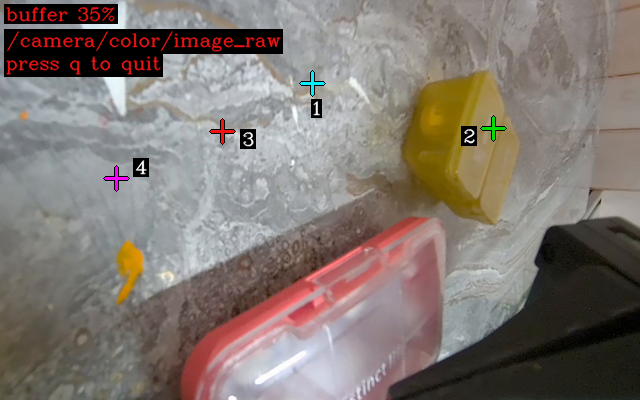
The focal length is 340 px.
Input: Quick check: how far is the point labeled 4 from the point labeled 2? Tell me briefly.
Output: Around 14.2 cm, point to point.
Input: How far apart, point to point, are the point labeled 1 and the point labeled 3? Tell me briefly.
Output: About 3.6 cm.
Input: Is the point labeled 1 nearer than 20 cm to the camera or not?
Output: yes
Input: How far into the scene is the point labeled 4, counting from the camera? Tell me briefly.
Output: It's roughly 6.7 cm from the lens.
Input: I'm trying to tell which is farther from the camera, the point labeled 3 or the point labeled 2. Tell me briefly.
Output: Looks like the point labeled 2.
